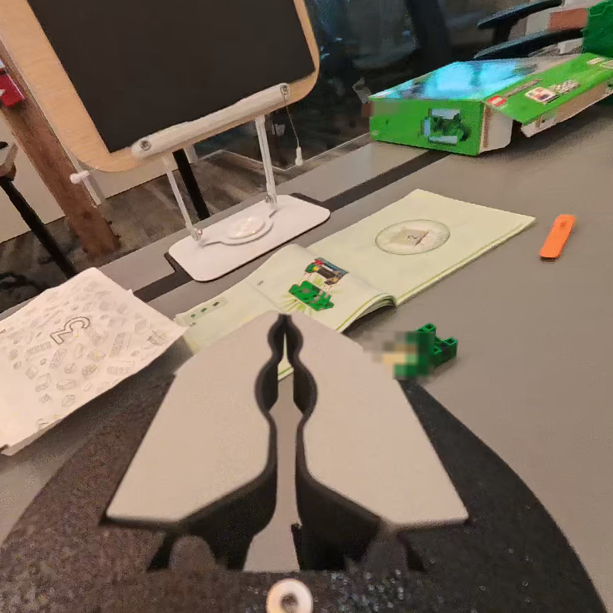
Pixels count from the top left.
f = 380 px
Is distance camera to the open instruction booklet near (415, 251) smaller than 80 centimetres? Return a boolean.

True

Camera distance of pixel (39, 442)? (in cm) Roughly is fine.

Somewhere near 33 centimetres.

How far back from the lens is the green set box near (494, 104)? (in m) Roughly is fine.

Maybe 0.57 metres.

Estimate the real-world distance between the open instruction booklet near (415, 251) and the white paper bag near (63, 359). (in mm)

~390 millimetres

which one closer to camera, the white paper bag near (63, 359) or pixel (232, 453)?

Going with pixel (232, 453).

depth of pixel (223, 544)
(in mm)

66 millimetres, roughly.

